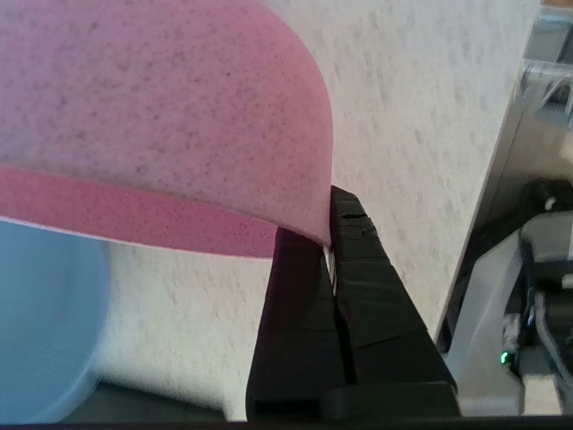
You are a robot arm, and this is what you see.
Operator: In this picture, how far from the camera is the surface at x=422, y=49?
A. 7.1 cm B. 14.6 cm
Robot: B
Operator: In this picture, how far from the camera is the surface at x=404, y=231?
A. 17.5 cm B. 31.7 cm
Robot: A
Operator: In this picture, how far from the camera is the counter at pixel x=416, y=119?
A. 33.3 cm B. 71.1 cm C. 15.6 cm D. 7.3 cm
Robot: C
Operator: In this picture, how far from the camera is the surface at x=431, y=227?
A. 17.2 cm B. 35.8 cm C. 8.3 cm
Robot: A
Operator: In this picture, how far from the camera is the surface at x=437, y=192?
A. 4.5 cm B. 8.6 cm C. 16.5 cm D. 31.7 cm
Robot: C
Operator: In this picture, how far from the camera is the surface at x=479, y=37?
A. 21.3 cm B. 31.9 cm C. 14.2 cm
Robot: C
